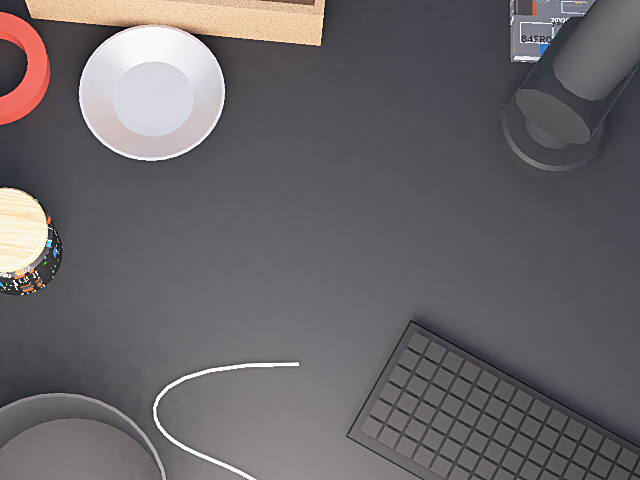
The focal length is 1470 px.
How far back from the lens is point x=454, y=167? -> Its depth is about 150 cm.
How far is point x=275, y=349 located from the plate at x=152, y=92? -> They're about 29 cm apart.
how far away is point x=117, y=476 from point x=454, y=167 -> They're about 46 cm apart.
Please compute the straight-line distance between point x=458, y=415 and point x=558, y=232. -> Around 22 cm, point to point.
